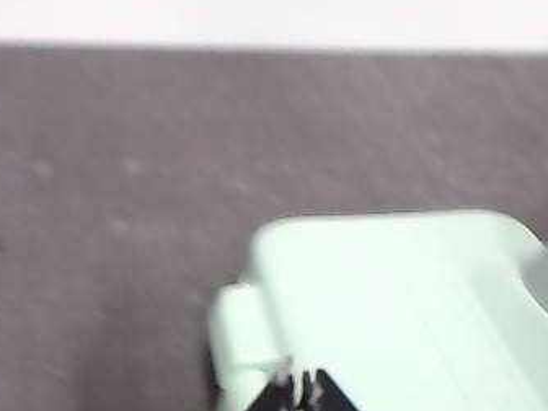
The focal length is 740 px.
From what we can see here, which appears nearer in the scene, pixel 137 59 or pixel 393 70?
pixel 137 59

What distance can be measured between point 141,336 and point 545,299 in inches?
8.81

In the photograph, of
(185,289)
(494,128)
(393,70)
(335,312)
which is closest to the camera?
(335,312)

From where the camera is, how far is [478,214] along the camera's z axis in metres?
0.420

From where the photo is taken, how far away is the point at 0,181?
52.5 cm

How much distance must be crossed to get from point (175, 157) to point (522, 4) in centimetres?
43.9

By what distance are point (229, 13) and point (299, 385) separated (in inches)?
25.04

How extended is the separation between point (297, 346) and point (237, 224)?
0.684 feet

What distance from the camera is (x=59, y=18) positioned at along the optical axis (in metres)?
0.684

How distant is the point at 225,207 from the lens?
1.762ft

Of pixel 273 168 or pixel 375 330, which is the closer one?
pixel 375 330

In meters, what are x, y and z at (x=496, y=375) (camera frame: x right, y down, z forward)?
(0.098, 0.075, 0.321)

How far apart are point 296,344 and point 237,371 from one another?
0.028m

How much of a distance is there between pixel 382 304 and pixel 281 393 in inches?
9.74

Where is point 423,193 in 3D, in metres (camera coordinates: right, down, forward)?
(0.118, -0.010, 0.583)

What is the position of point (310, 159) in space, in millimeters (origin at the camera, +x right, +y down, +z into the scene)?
(30, -38, 601)

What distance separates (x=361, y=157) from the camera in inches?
24.12

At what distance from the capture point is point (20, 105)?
0.607 metres

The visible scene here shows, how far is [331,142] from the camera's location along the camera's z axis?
0.626m

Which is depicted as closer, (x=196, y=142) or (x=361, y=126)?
(x=196, y=142)

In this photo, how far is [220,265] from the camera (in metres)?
0.486

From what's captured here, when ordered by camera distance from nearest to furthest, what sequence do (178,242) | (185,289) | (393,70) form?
(185,289) → (178,242) → (393,70)

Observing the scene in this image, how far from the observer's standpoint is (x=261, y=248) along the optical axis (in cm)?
37.3
